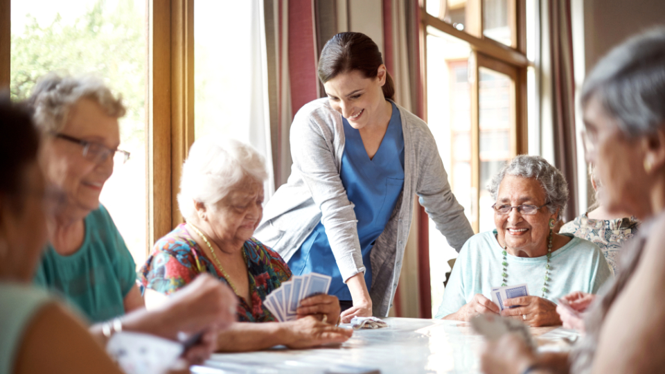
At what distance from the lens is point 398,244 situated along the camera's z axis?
2.46 m

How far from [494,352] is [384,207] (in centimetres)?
144

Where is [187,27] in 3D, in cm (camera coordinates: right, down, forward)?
(-68, -74, 259)

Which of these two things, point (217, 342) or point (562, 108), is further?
point (562, 108)

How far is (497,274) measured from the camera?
2.28m

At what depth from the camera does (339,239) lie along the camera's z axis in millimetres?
2123

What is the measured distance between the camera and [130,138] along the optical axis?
98.8 inches

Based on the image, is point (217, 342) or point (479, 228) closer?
point (217, 342)

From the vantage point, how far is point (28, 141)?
77 cm

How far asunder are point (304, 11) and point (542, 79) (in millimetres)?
3837

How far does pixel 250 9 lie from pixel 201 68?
0.40 metres

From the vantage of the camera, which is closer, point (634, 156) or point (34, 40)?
point (634, 156)

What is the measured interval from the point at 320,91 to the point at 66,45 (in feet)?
4.20

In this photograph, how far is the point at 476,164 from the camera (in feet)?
16.4

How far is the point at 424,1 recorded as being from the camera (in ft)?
13.6

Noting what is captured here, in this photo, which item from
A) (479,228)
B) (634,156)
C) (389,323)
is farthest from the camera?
(479,228)

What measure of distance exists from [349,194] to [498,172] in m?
0.66

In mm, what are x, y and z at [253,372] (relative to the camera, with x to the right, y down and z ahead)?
(-178, 416, 1247)

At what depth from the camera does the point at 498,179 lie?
7.90 feet

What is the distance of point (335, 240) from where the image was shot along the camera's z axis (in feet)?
6.99

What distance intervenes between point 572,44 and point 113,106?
19.1ft

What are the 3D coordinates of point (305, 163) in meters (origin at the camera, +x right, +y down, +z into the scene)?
(-0.11, -0.09, 2.25)

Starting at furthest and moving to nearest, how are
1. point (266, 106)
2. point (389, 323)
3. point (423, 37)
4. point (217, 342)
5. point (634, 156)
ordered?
point (423, 37)
point (266, 106)
point (389, 323)
point (217, 342)
point (634, 156)
